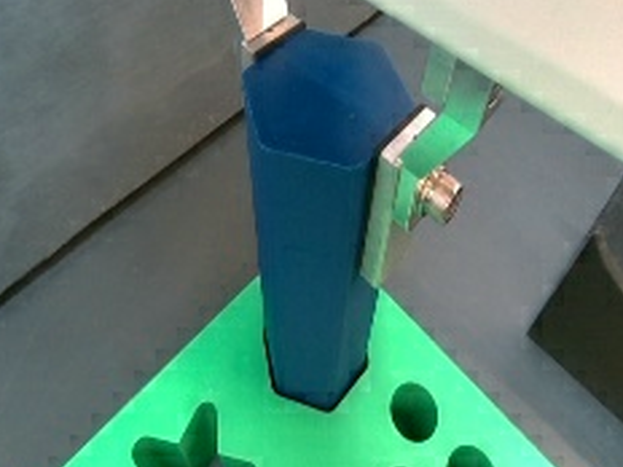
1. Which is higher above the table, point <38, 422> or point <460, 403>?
point <460, 403>
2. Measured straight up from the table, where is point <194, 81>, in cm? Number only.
3.1
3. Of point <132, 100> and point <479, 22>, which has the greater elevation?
point <479, 22>
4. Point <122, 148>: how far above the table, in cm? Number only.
2.4
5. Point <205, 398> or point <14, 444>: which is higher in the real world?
point <205, 398>
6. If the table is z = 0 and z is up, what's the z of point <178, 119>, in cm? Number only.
2.0
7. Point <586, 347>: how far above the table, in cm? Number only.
2.2
